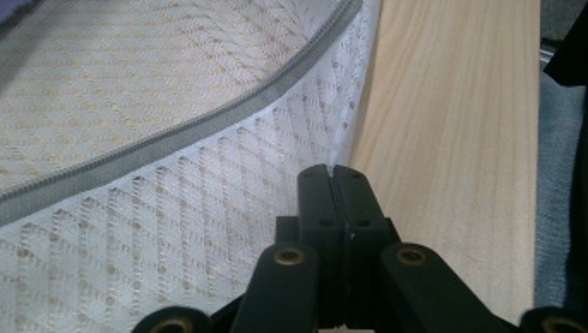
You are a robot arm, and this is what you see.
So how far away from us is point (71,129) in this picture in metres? 0.123 meters from the camera.
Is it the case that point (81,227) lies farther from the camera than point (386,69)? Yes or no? No.
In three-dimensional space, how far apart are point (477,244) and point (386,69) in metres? Somewhere around 0.070 meters.
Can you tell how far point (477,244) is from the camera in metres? Approximately 0.117 meters.
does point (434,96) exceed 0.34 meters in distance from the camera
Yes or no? No.
